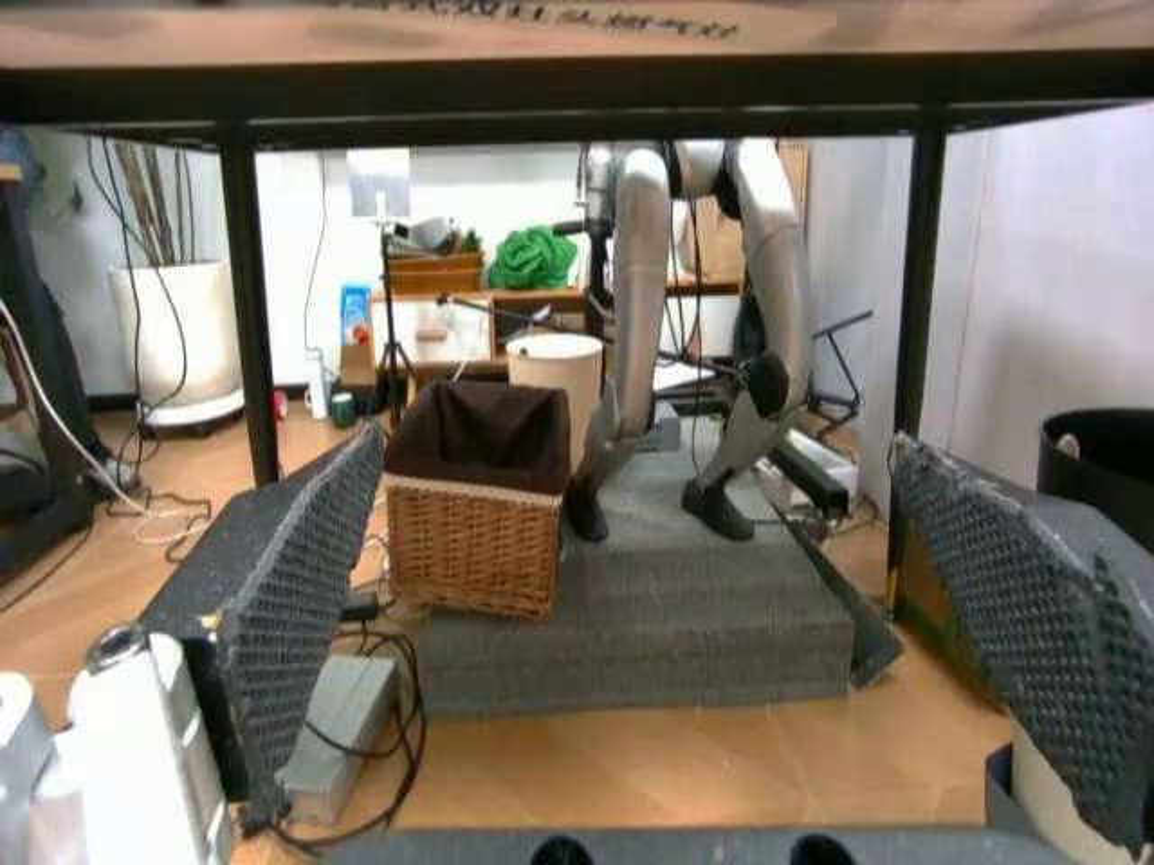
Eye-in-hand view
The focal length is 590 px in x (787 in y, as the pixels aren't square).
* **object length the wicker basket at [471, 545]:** 12 inches
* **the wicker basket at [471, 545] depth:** 40 inches
